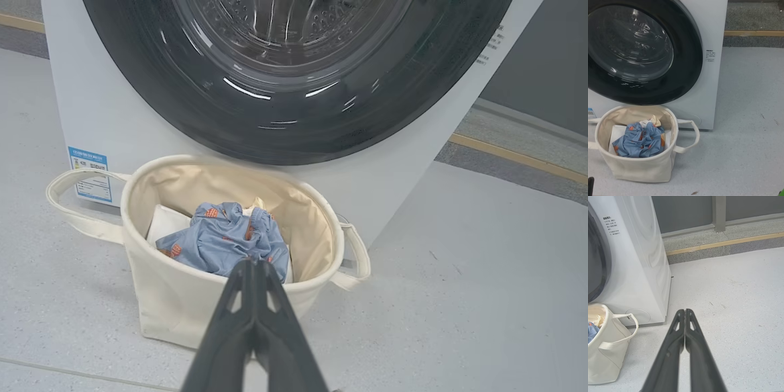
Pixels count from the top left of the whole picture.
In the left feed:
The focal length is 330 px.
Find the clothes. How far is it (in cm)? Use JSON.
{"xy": [221, 237], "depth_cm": 44.3}
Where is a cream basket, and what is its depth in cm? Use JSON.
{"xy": [172, 296], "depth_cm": 43.5}
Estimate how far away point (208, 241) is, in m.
0.439
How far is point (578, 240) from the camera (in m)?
1.046
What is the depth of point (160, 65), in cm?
42.7
